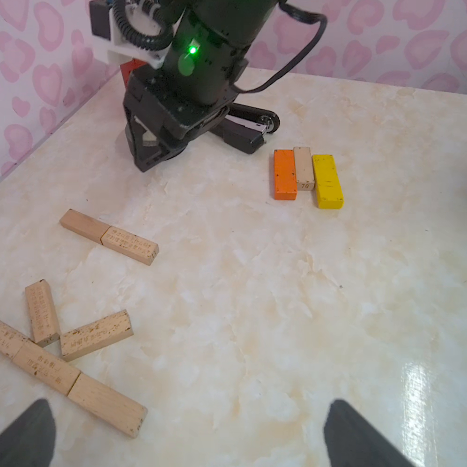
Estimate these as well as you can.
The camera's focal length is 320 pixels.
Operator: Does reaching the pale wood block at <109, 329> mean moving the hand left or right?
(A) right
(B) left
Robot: (B)
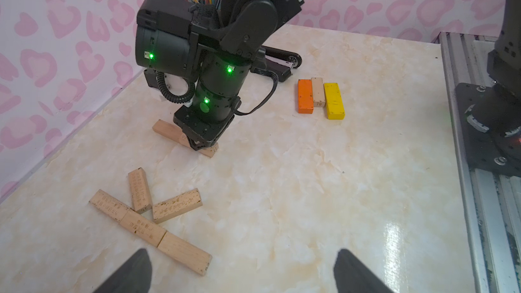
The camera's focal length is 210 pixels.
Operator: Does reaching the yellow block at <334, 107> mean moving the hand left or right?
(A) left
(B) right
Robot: (B)
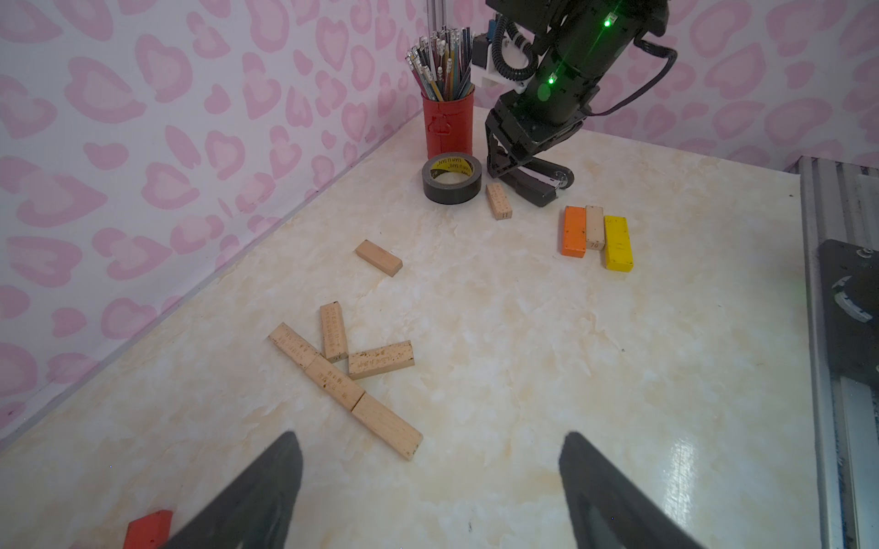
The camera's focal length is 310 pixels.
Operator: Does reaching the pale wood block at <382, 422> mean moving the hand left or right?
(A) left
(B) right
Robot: (A)
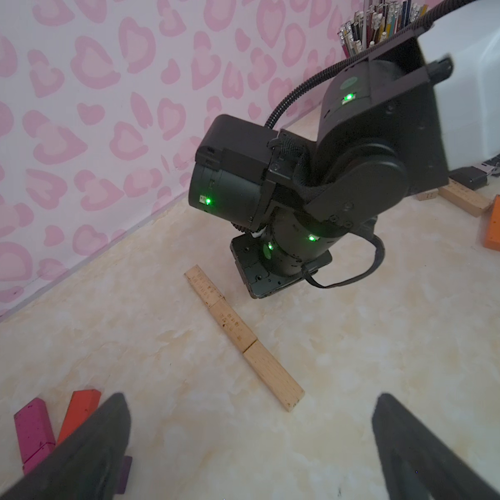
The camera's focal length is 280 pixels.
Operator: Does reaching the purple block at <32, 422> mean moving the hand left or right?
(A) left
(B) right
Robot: (A)
